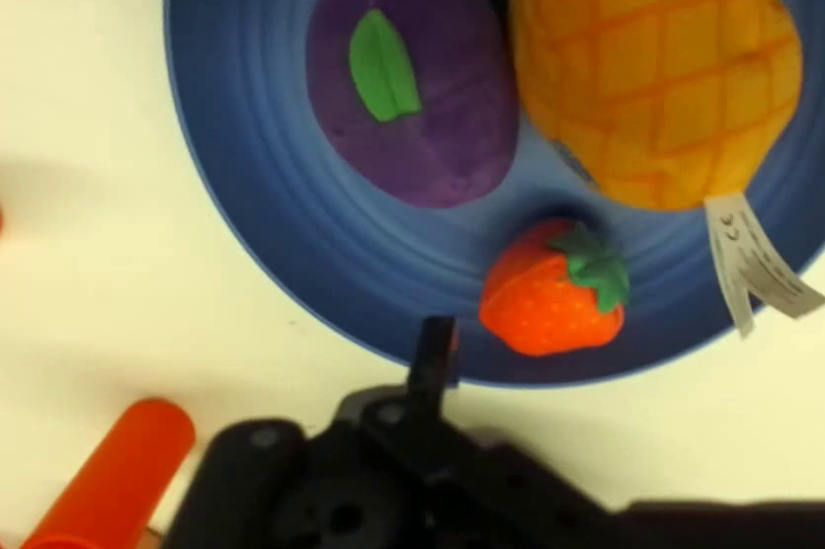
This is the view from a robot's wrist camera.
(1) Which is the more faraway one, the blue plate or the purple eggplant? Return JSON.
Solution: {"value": "blue plate"}
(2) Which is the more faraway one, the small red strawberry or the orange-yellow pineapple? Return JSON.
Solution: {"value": "small red strawberry"}
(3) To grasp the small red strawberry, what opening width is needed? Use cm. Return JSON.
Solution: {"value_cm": 5.2}
